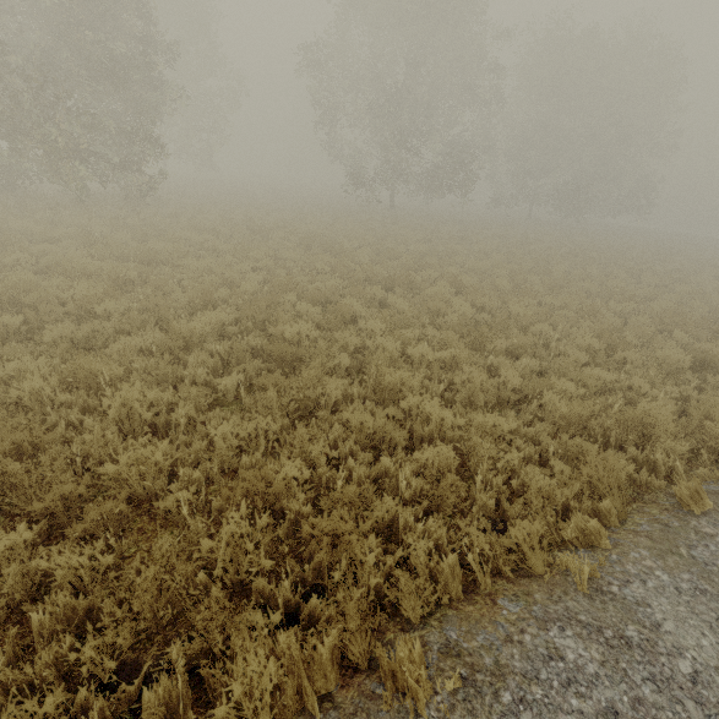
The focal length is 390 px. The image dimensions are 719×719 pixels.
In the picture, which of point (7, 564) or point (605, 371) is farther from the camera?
point (605, 371)

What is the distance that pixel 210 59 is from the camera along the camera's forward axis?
104ft

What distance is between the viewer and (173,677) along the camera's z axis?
2517 mm

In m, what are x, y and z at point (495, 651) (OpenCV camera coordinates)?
(0.96, 2.05, 2.69)

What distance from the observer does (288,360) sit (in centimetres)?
705

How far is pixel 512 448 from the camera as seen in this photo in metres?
4.94

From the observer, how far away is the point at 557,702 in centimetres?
238

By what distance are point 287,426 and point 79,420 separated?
8.40ft

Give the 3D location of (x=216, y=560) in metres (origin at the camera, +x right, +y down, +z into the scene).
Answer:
(-1.27, 1.80, 3.49)

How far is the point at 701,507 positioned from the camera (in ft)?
13.6

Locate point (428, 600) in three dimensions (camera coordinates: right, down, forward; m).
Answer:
(0.58, 2.03, 3.24)

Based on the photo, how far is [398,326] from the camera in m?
8.52

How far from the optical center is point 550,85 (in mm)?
30579

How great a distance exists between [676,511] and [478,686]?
10.7ft

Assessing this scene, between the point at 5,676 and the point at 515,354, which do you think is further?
the point at 515,354

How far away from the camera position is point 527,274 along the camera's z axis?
52.7ft

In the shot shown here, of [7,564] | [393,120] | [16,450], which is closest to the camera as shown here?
[7,564]

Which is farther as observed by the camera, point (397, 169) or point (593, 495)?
point (397, 169)

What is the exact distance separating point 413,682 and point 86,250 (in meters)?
12.6

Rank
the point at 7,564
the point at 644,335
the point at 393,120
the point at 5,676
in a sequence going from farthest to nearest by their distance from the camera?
the point at 393,120 → the point at 644,335 → the point at 7,564 → the point at 5,676

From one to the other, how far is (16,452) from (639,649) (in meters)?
5.80

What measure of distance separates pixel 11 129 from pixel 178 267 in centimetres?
992
